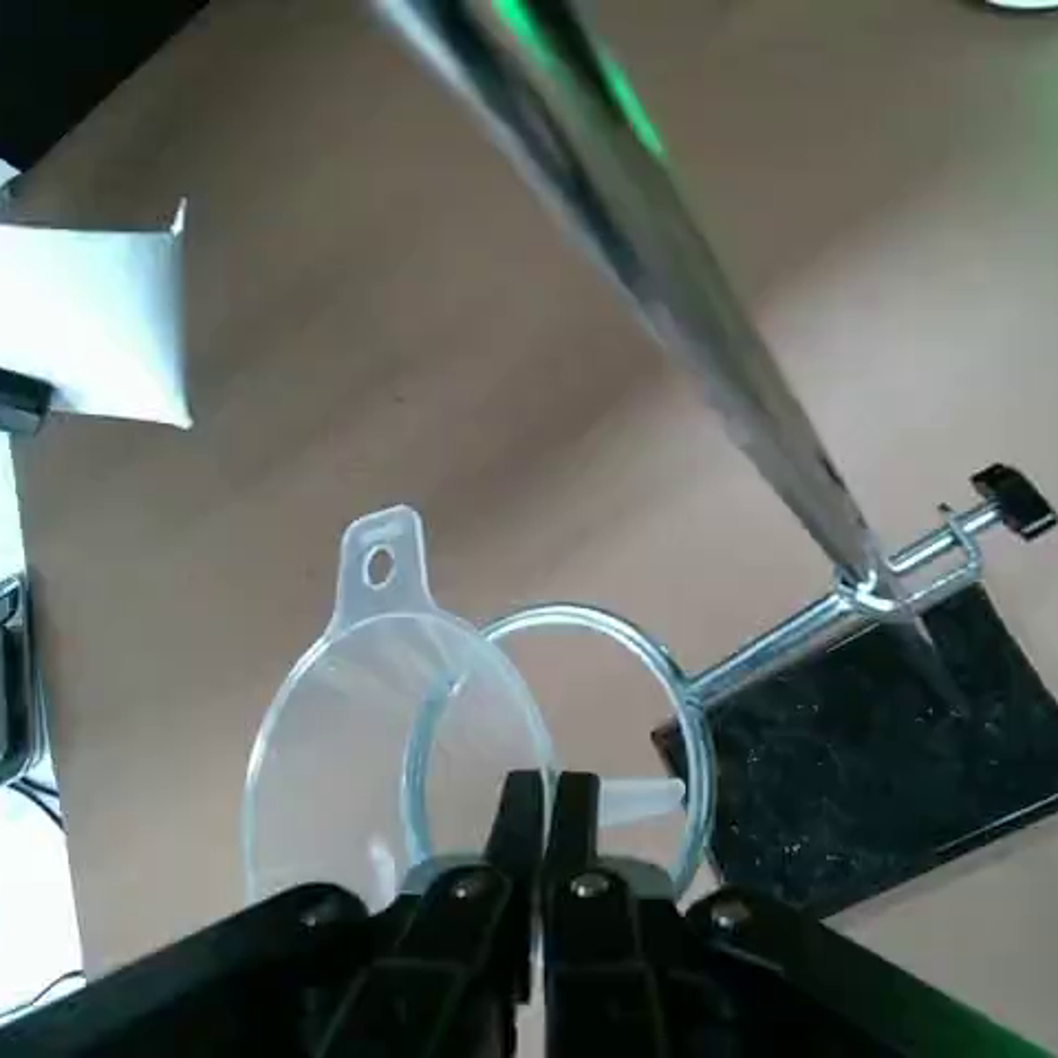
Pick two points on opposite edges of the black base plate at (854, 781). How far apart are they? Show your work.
True size ≈ 12.2 cm
Edges: (838, 649), (933, 867)
Apparent size = √((933 - 838)² + (867 - 649)²) = 238 px
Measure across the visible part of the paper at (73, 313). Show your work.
True size ≈ 8.7 cm
Edges: (71, 229), (77, 410)
Apparent size = √((77 - 71)² + (410 - 229)²) = 181 px
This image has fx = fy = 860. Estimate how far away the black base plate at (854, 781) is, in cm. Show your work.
Depth = focal length · true size / apparent size = 860 · 12.2 / 238 = 44.1 cm
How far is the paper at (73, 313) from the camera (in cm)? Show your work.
Depth = focal length · true size / apparent size = 860 · 8.7 / 181 = 41.3 cm
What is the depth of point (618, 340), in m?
0.612
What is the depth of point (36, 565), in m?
0.816
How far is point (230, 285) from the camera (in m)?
0.810
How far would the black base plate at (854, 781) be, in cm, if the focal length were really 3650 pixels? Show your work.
Depth = focal length · true size / apparent size = 3650 · 12.2 / 238 = 187.1 cm
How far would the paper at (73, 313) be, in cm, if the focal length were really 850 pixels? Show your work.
Depth = focal length · true size / apparent size = 850 · 8.7 / 181 = 40.9 cm
